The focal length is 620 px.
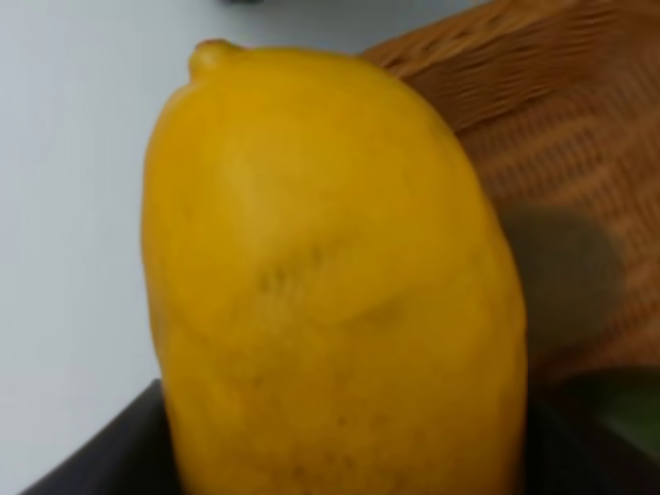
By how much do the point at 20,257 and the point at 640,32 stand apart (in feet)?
0.885

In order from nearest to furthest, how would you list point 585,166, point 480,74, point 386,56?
point 386,56
point 480,74
point 585,166

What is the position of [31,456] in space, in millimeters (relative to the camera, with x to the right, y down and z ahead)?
(-119, 81, 251)

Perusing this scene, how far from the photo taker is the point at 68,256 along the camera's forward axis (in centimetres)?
26.1

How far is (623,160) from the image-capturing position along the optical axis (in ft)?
0.906

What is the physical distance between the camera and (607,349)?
0.915ft

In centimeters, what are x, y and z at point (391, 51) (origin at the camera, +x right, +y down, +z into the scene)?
(2.2, -7.2, 22.4)

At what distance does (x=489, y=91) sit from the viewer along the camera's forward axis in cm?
26.4

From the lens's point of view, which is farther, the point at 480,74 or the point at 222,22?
the point at 222,22

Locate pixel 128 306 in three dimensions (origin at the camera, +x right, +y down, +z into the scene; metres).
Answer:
(-0.085, 0.023, 0.264)

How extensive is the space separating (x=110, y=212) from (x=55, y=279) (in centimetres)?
3.5

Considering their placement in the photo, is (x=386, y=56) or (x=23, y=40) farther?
(x=23, y=40)

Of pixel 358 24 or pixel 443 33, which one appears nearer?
pixel 443 33

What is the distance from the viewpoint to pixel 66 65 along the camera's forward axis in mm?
268

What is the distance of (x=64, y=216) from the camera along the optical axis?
262 mm

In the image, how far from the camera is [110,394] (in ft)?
0.852

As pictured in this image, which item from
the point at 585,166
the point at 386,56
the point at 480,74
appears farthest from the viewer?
the point at 585,166

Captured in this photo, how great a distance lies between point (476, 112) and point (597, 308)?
103 millimetres

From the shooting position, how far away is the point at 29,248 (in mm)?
258

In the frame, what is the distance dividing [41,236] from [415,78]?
16.4cm

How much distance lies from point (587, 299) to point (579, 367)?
3.0 centimetres

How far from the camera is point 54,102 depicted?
265 millimetres

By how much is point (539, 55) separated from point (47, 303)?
8.85 inches
